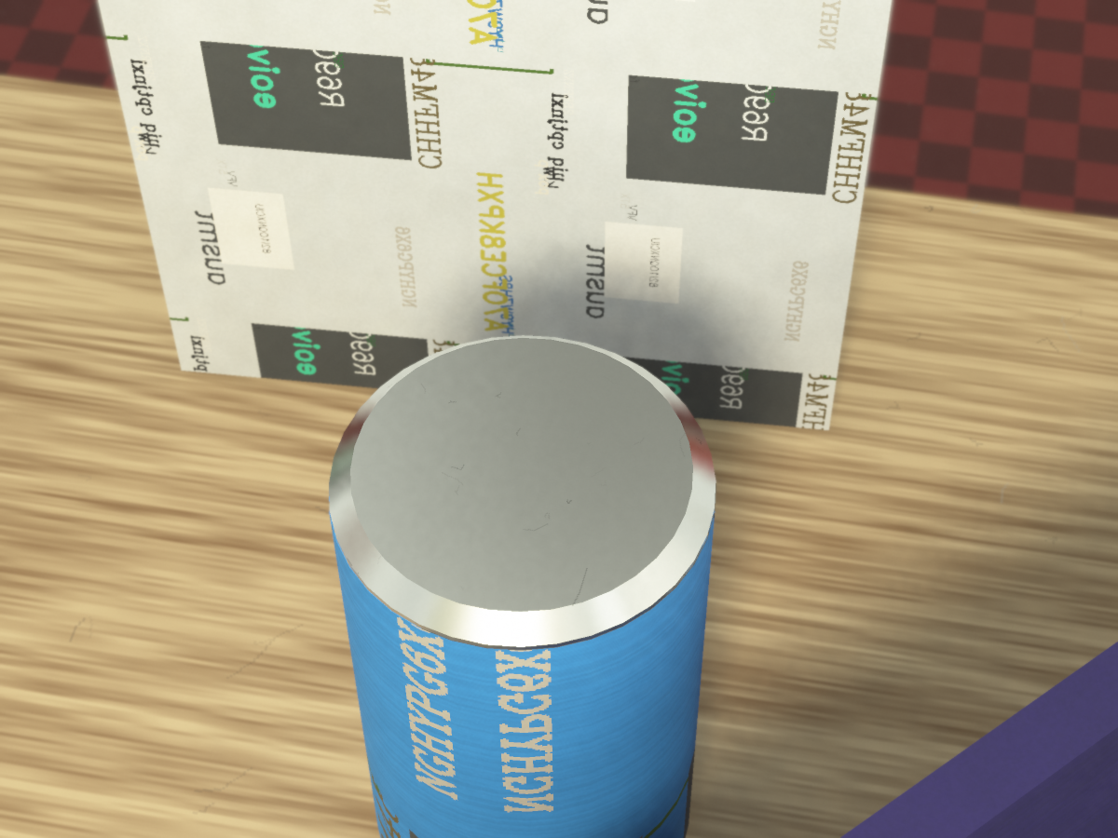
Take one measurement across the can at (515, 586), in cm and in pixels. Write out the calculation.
Physical size ≈ 6.3 cm
Edges: (341, 586), (708, 586)
Size in pixels = 708 − 341 = 367 px
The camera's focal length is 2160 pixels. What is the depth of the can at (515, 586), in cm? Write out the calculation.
Depth = focal length × physical size ÷ size in pixels = 2160 × 6.3 ÷ 367 = 37.1 cm
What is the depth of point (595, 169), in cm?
46.5
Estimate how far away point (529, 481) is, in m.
0.363
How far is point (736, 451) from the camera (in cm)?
52.3
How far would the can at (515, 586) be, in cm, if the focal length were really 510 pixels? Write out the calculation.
Depth = focal length × physical size ÷ size in pixels = 510 × 6.3 ÷ 367 = 8.8 cm
